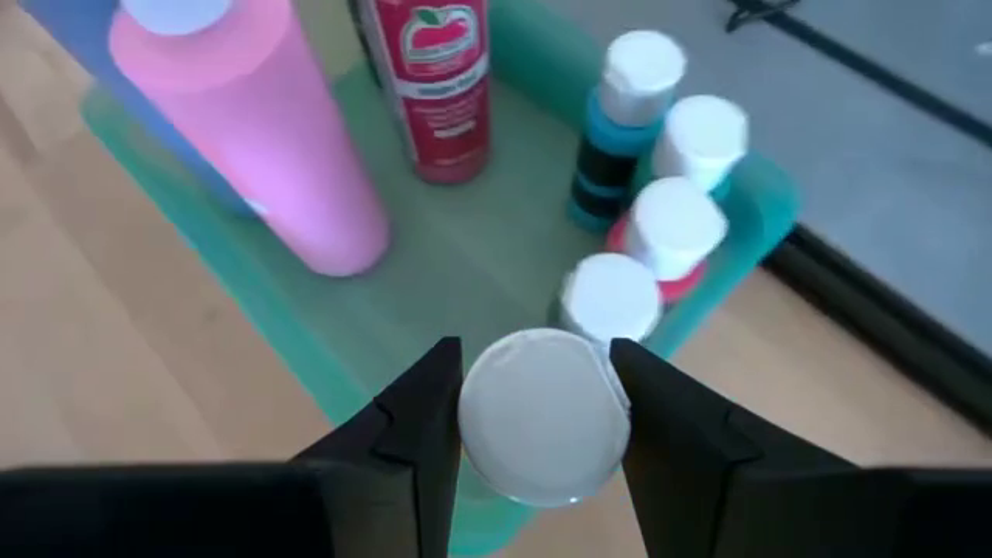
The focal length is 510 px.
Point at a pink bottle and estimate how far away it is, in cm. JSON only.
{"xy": [214, 55], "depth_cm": 12.8}
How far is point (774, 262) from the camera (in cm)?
24.5
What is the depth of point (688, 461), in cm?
7.0
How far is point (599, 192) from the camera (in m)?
0.225
